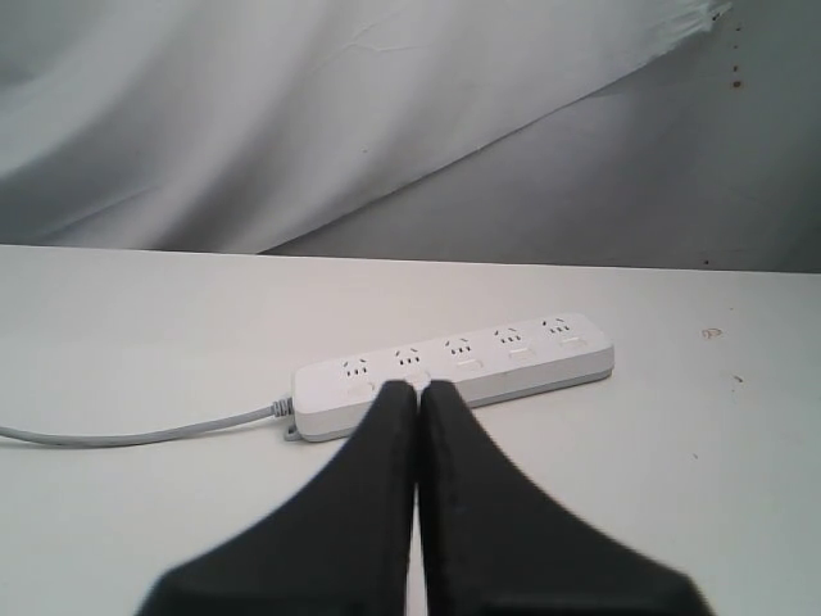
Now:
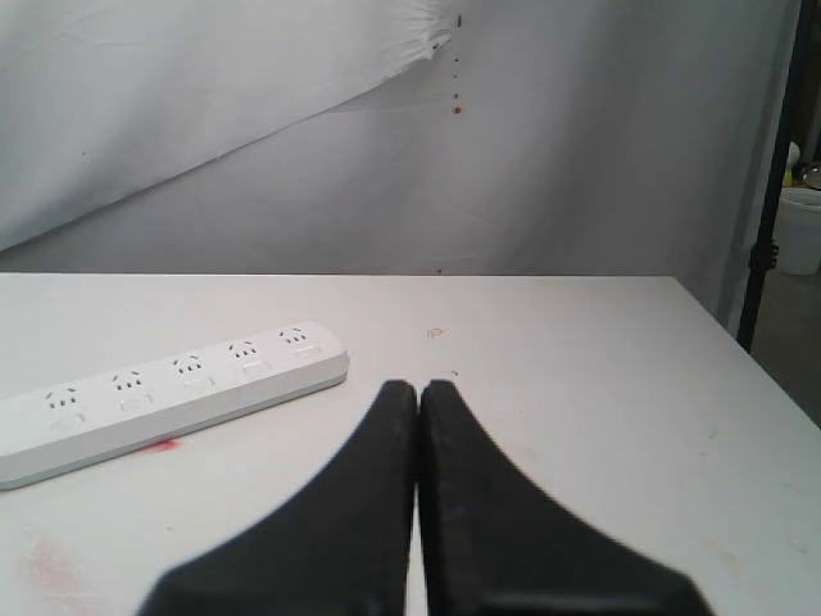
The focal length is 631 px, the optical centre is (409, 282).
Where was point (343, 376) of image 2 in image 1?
[608, 371]
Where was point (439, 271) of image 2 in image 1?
[707, 264]
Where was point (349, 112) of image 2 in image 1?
[613, 96]
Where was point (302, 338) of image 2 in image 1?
[565, 329]
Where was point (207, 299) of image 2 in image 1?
[469, 286]
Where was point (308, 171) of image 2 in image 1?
[565, 159]
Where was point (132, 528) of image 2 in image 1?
hidden
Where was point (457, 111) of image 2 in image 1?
[736, 85]
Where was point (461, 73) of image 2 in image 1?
[746, 43]
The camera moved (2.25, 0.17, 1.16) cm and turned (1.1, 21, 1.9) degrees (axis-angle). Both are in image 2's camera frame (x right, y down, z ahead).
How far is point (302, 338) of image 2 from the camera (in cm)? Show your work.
In image 1: (565, 329)
Lens distortion: small
Without the rotation = (565, 329) rotated by (-1.1, -21, -1.9) degrees = (332, 339)
Shift in x = 332 − 302 = 30 px
Pixels from centre = 332 − 409 = -77 px
Depth = (focal length × move right − pixels from centre × move ahead) ÷ shift = (631 × 2.25 − (-77) × 1.16) ÷ 30 = (1419.75 − (-89.32)) ÷ 30 = 1509.07 ÷ 30 = 50.3 cm
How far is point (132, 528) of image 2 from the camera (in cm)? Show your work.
In image 1: hidden, so can't triangulate
Depth by eye ≈ 36.1 cm
